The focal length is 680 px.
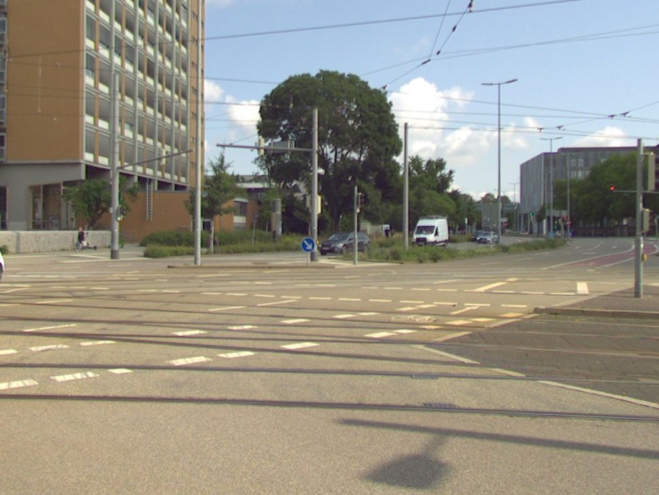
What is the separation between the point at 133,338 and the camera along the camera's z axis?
950cm

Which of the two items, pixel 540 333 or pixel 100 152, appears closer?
pixel 540 333

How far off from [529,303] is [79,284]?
11967mm

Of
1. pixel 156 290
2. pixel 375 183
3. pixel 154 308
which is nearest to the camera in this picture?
pixel 154 308

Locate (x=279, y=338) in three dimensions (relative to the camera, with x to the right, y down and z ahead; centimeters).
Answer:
(-73, 129, 991)

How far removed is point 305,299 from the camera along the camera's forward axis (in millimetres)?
15079

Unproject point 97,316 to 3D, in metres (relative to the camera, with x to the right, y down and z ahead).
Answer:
(-4.21, 1.21, 12.00)

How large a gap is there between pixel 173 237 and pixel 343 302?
44.9m

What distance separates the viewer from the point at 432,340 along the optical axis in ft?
32.3

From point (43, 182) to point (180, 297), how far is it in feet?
169

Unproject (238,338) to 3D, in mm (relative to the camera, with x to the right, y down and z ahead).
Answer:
(-1314, 1262, 9680)

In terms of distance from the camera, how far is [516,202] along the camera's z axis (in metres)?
48.1

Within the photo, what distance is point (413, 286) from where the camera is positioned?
62.1 ft

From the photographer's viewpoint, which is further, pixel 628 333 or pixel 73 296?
pixel 73 296

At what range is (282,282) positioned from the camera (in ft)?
66.8

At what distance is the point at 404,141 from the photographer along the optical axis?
248ft

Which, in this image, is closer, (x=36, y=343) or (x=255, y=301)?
(x=36, y=343)

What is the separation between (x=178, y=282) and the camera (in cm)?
1983

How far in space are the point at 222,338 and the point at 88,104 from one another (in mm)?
56595

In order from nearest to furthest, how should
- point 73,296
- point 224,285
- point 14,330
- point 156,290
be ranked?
point 14,330
point 73,296
point 156,290
point 224,285

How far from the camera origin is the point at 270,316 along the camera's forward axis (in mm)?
12186

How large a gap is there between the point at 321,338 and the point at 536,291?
9.18 metres

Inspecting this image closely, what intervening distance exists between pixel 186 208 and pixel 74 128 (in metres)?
12.7
